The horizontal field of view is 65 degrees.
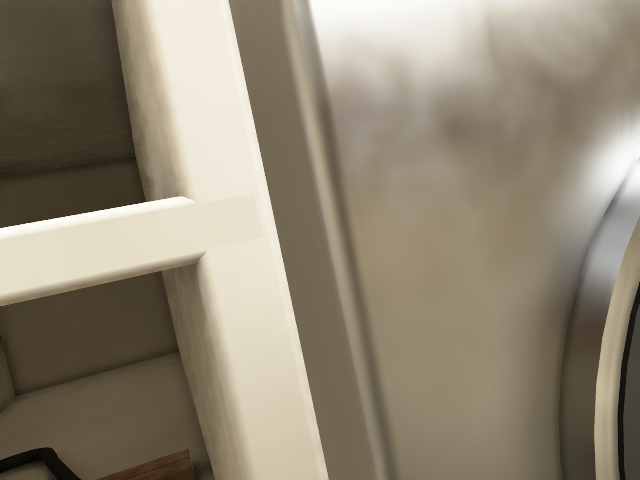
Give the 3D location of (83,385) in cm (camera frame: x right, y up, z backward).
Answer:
(-75.9, -46.7, -160.8)

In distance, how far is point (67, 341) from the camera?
1.698 metres

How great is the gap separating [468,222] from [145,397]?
49.67 inches

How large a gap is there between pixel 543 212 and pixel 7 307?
1.780 m

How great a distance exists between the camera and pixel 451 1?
29.9 centimetres

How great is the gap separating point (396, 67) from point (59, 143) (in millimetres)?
1306

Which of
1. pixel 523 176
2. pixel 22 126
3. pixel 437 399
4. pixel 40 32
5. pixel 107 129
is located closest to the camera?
pixel 437 399

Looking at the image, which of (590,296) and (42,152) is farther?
(42,152)

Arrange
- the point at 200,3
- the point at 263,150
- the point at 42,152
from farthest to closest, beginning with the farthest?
1. the point at 42,152
2. the point at 263,150
3. the point at 200,3

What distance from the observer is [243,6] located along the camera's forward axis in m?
0.344

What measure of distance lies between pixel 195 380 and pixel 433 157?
20.60 inches

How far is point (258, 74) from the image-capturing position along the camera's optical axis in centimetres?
34.5

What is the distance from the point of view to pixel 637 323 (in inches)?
11.91

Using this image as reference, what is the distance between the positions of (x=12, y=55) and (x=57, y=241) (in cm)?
66.3

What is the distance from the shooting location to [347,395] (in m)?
0.309

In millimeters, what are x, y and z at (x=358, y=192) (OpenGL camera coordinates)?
(21, 26, -278)

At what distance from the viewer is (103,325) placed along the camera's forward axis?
173.4 cm

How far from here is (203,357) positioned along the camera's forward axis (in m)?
0.373

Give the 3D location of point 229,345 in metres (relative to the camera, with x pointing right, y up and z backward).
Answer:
(-0.048, -0.056, -0.264)

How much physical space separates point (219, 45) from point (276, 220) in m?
0.149

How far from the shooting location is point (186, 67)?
25.9 centimetres

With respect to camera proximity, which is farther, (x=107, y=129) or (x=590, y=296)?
(x=107, y=129)

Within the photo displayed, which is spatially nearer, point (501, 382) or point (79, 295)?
point (501, 382)
